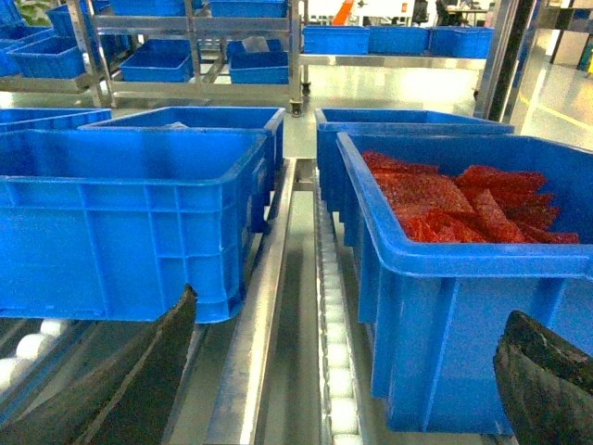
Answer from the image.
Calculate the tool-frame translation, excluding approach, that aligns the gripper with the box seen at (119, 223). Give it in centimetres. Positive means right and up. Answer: (-19, -10)
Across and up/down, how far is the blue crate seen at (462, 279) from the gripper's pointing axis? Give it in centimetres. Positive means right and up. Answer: (+9, -7)
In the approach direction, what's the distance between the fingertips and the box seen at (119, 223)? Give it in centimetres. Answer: 23
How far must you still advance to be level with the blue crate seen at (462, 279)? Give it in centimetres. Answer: 10
